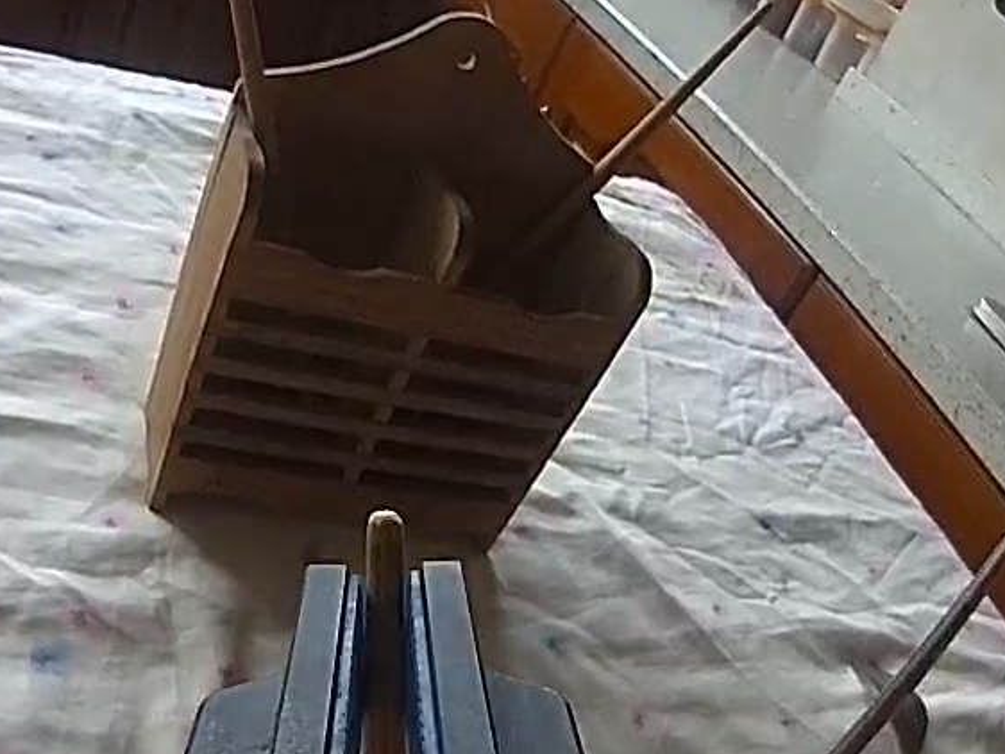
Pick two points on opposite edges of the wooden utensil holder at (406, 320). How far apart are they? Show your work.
Real size: about 19.6 cm
Opposite edges: (353, 531), (482, 14)
Size in the image = sqrt((482 - 353)^2 + (531 - 14)^2) = 533 px
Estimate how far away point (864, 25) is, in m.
1.178
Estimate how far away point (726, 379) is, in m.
0.627
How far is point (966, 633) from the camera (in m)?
0.500
